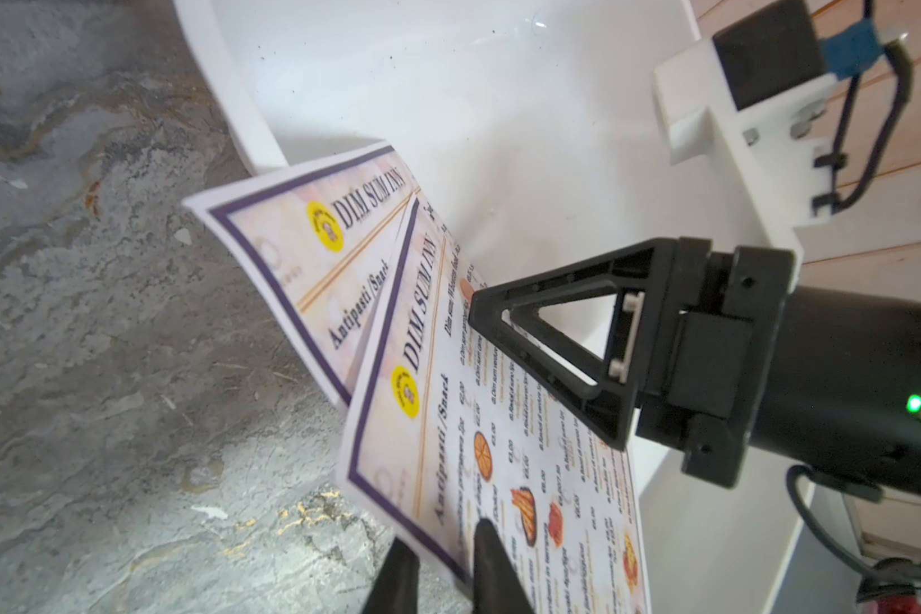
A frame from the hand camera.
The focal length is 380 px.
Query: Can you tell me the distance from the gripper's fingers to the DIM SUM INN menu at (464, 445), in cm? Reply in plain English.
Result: The gap is 2.4 cm.
